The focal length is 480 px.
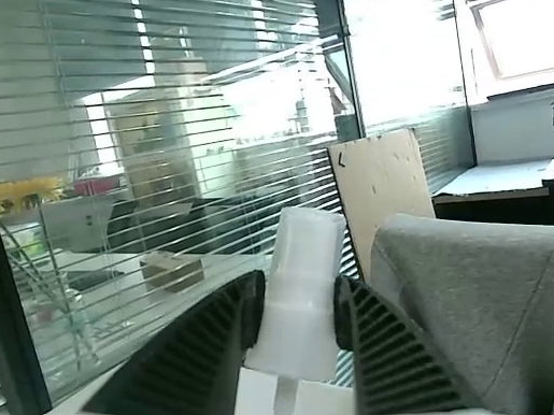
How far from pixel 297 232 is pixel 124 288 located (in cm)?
88.4

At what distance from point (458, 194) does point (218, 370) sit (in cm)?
209.8

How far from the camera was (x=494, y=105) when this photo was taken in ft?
8.964

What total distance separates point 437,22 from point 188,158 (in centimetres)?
182.5

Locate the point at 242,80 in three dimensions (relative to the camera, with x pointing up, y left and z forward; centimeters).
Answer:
(33.5, 9.0, 128.6)

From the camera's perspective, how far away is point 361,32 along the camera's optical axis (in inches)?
71.04

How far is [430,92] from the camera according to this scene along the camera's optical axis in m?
2.289

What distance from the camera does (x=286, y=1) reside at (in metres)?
1.464

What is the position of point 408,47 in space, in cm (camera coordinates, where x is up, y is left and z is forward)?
(70.7, -58.0, 211.4)

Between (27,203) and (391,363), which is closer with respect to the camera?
(391,363)

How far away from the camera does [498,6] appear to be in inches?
103.57

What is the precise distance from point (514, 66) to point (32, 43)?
2574mm

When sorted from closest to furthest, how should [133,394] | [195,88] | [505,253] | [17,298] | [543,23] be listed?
[133,394], [505,253], [17,298], [195,88], [543,23]

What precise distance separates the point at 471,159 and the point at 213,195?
1.992m

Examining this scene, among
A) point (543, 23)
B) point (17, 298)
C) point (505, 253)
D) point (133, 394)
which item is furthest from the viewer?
point (543, 23)

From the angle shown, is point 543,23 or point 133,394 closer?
point 133,394

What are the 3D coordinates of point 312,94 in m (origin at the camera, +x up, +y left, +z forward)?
(0.359, -0.113, 1.531)

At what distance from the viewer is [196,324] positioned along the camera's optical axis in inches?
4.30

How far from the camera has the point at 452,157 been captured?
2459mm

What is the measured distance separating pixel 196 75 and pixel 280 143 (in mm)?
320

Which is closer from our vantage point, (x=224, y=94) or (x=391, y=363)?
(x=391, y=363)

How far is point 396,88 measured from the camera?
200.4 centimetres

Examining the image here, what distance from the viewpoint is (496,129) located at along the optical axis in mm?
2751
